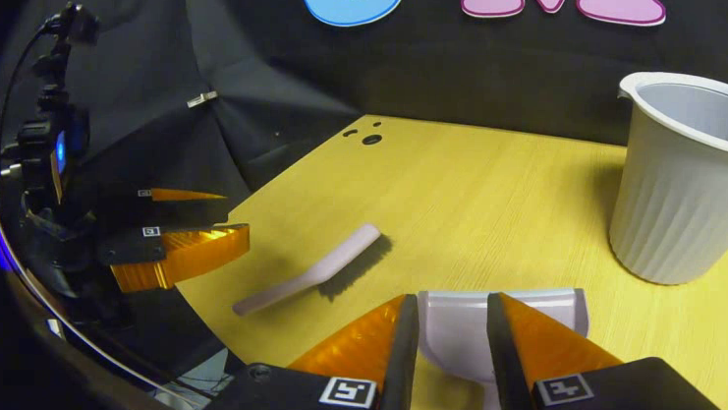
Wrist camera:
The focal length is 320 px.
Comparing how far the white ribbed bin near (694, 182) and pixel (616, 125) are from the camera, the nearer is the white ribbed bin near (694, 182).
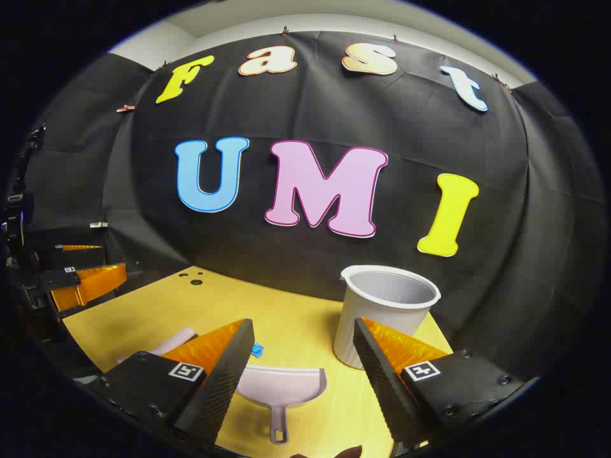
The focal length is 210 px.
Comparing how far pixel (282, 149) and the dustpan near (281, 388) are from the camera, the nearer is the dustpan near (281, 388).
